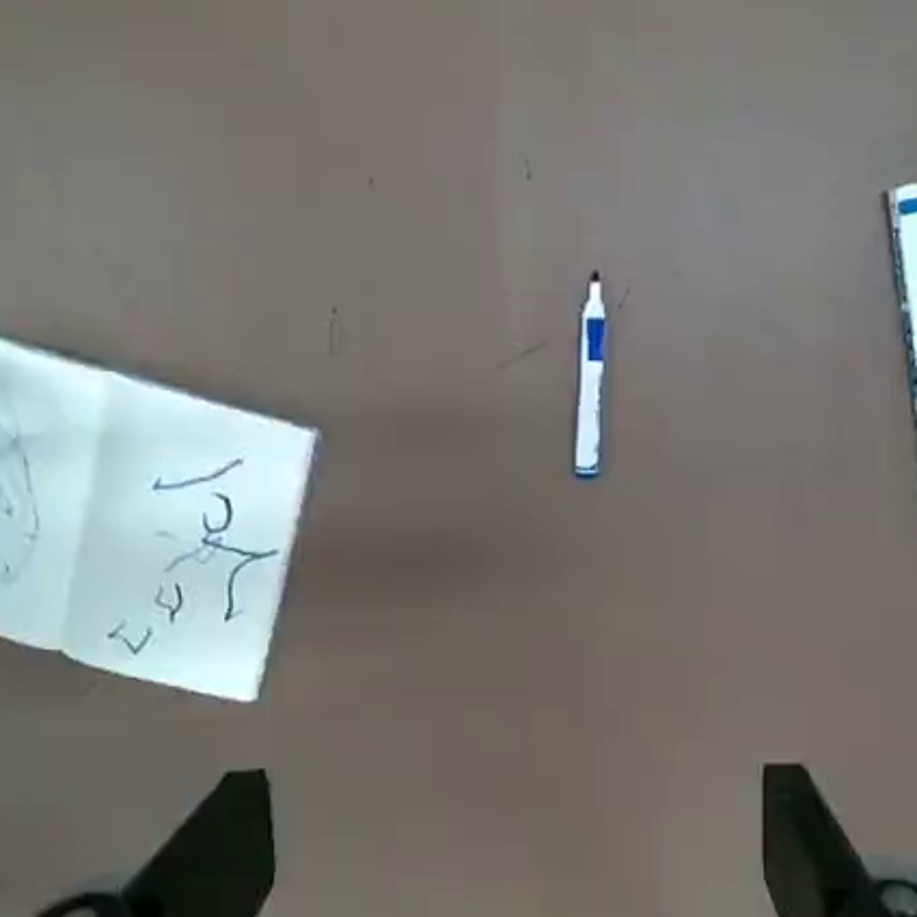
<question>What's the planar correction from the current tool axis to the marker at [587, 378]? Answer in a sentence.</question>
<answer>To center the marker at [587, 378] on the tool axis, the gripper moves 0.7 inches to the right and 2.9 inches up.</answer>
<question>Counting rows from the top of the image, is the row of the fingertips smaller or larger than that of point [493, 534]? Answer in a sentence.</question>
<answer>The row number is larger for the fingertips.</answer>
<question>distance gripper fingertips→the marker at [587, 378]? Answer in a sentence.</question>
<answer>Measured from the fingertips, the marker at [587, 378] is 16.4 inches away.</answer>
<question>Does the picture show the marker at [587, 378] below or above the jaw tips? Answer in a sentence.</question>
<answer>The marker at [587, 378] appears above the jaw tips in the picture.</answer>
